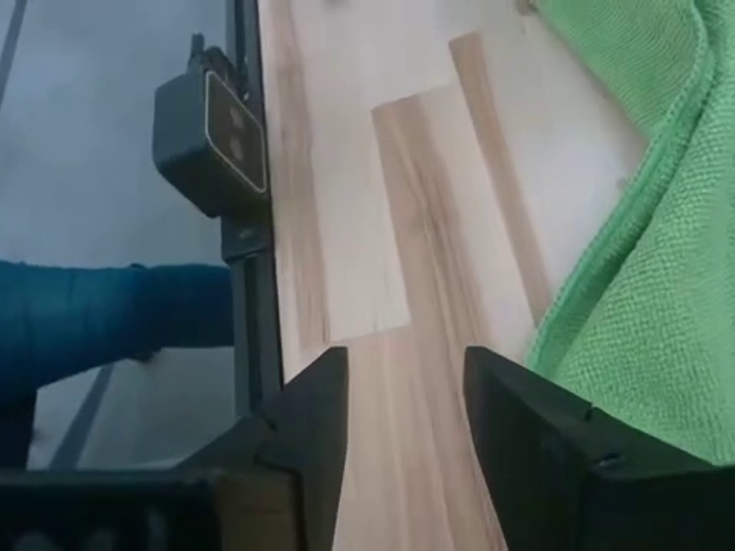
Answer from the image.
<question>how far in front of the tool tip is the green towel at 691,335, along the approach
[inches]</question>
<answer>Around 1.8 inches</answer>
<question>How much lateral travel brings the tool tip in line with the green towel at 691,335? [inches]</question>
<answer>3.8 inches right</answer>
